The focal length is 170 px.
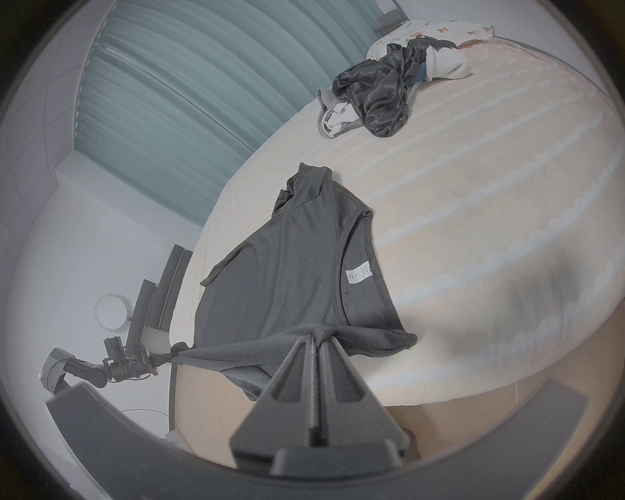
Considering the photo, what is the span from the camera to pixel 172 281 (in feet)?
6.002

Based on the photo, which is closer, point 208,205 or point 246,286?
point 246,286

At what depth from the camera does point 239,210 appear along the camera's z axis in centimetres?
67.7

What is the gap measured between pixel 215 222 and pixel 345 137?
90.9 centimetres

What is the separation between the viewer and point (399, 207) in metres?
0.204

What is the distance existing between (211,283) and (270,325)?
39.7 cm

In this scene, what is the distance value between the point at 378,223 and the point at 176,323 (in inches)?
40.77

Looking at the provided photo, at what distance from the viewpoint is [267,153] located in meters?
0.882

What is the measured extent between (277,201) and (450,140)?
14.86 inches

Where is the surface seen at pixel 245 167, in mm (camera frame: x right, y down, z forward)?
(-501, -620, 1138)

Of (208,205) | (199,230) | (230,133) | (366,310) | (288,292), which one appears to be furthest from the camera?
(199,230)

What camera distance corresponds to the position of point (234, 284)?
39.3cm

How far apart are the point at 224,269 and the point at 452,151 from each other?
23.68 inches

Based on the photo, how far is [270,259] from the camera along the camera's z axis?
334mm

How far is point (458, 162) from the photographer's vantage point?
164 mm

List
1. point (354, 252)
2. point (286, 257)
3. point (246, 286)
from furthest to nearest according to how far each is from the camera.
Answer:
point (246, 286) > point (286, 257) > point (354, 252)

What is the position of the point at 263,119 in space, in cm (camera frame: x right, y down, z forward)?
(-44.6, -119.7, 127.6)

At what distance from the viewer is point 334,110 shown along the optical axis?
35.3 centimetres

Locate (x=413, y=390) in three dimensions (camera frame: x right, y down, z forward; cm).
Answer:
(9.3, 12.9, 11.1)

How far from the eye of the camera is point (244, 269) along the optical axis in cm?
38.9

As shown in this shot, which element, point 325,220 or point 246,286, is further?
point 246,286

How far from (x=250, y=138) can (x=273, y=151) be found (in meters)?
0.957

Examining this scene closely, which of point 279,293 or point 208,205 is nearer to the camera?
point 279,293
